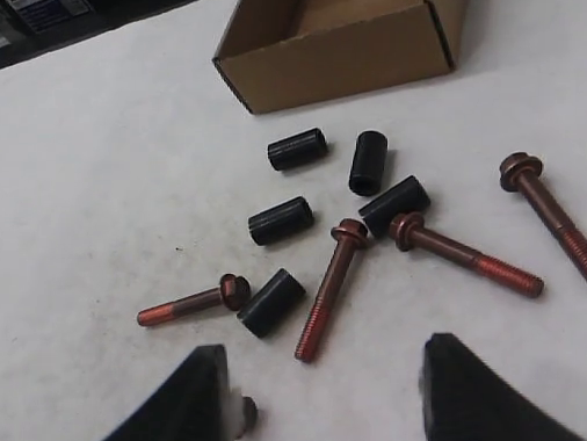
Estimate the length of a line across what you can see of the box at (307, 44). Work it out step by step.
True size ≈ 15.4 cm
Edges: (219, 44), (458, 44)
Apparent size = 458 - 219 = 239 px
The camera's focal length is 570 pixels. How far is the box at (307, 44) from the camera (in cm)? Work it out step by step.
Depth = focal length × true size / apparent size = 570 × 15.4 / 239 = 36.7 cm
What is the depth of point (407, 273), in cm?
26.7
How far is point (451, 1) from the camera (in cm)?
33.8
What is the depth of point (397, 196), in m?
0.279
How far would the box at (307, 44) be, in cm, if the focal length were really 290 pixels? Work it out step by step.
Depth = focal length × true size / apparent size = 290 × 15.4 / 239 = 18.7 cm
